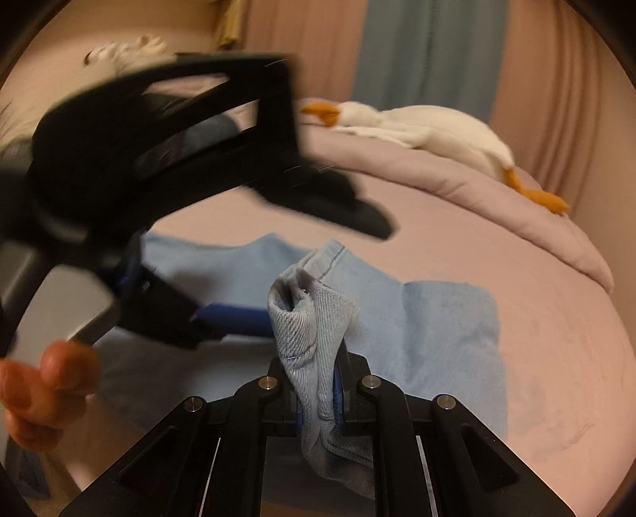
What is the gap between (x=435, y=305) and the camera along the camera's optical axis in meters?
0.17

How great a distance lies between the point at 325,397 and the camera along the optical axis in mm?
82

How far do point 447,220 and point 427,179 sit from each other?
12.9 centimetres

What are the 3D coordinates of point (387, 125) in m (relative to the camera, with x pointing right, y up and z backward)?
(0.222, 0.460, -0.656)

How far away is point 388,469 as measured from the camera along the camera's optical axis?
4.0cm

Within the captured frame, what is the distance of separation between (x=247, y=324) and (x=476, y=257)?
354 mm

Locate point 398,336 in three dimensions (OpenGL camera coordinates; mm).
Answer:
(55, -44, -157)

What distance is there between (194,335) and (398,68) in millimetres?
1417

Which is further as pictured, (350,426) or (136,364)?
(136,364)

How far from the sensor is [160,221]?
301mm

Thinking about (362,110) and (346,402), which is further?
(362,110)

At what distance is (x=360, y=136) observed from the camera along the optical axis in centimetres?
57.0

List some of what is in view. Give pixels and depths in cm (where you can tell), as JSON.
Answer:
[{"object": "rolled pink duvet", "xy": [477, 191], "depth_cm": 44.9}, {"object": "white plush goose", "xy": [417, 131], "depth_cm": 57.3}, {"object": "bunched leg hem", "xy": [306, 314]}]

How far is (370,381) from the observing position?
0.248ft

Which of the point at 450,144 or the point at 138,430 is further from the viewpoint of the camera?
the point at 450,144

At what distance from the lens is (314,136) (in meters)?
0.54

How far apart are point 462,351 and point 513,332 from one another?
0.479 ft

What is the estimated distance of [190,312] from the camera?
4.25 inches
